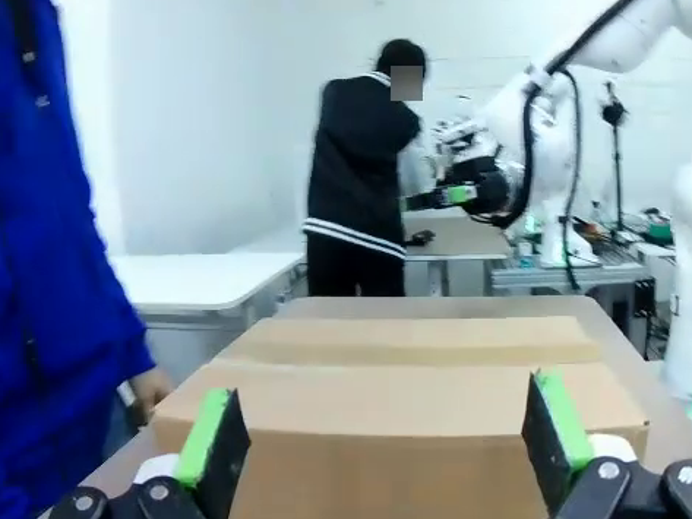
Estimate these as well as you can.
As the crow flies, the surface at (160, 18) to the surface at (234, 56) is 2.1 ft.
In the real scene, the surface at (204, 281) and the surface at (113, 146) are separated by 2.5 ft, point to point.
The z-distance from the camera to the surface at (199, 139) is 7.3 ft.
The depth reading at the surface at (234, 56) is 8.3 ft.
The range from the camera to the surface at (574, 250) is 6.1 ft.
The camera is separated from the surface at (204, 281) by 4.2 ft.
